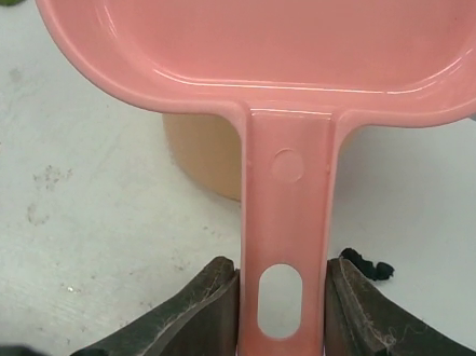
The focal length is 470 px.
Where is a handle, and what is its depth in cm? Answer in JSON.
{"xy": [290, 145], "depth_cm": 12.6}
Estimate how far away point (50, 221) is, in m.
0.478
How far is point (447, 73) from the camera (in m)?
0.147
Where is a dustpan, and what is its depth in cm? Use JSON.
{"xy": [310, 42], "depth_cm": 14.8}
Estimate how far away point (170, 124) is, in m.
0.501
